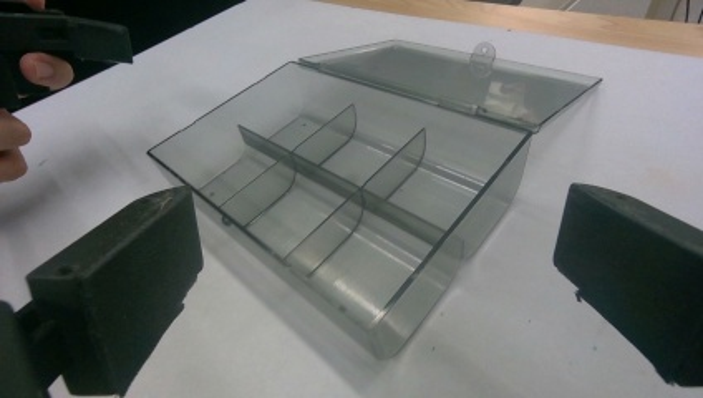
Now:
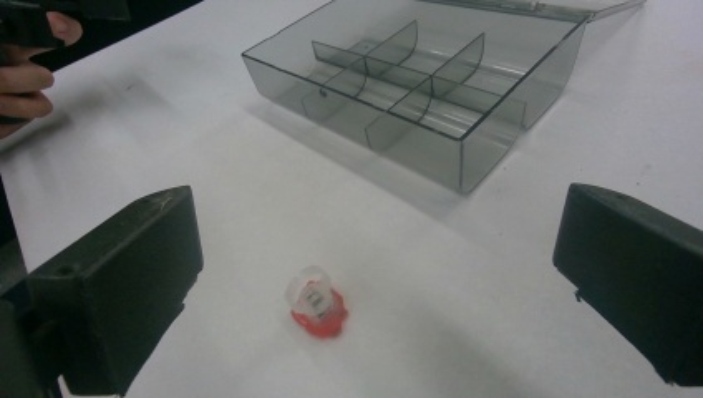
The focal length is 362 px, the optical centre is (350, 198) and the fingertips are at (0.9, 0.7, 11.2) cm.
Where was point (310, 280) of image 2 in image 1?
out of view
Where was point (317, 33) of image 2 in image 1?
[244, 116]
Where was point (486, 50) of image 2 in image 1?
[428, 149]
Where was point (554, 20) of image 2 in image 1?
[498, 125]
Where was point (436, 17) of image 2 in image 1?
[375, 104]
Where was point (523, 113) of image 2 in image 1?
[463, 249]
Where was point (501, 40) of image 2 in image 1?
[443, 136]
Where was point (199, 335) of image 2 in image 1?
out of view
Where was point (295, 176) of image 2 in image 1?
[202, 309]
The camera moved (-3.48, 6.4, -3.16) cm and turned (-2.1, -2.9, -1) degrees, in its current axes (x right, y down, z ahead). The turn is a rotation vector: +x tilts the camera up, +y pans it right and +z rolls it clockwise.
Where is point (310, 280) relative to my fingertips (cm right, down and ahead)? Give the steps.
Match in image 1: out of view, so can't triangulate
Estimated depth: about 16.9 cm
Right of the camera = (x - centre x) * depth / focal length = (310 - 350) * 16.9 / 362 = -1.9 cm
Down from the camera = (y - centre y) * depth / focal length = (280 - 198) * 16.9 / 362 = 3.8 cm
From the fingertips = (right, down, depth) - fingertips = (-1.9, 3.8, 16.9) - (0.9, 0.7, 11.2) = (-2.8, 3.1, 5.7) cm
Would closing now pinch that exact spot? no
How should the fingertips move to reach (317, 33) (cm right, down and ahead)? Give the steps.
Match in image 1: (244, 116)
Lens distortion: small
Corrected for the turn = (244, 116) rotated by (2.1, 2.9, 1) degrees = (264, 101)
Disparity in y = 101 - 33 = 68 px
Pixels from centre = 101 - 198 = -97 px
Depth = (focal length * move down - pixels from centre * move ahead) / disparity = (362 * 6.4 - (-97) * (-3.16)) / 68 = (2316.8 - 306.52) / 68 = 2010.28 / 68 = 29.6 cm
Right of the camera = (x - centre x) * depth / focal length = (317 - 350) * 29.6 / 362 = -2.7 cm
Down from the camera = (y - centre y) * depth / focal length = (33 - 198) * 29.6 / 362 = -13.5 cm
From the fingertips = (right, down, depth) - fingertips = (-2.7, -13.5, 29.6) - (0.9, 0.7, 11.2) = (-3.6, -14.2, 18.4) cm
Would closing now pinch that exact spot? no
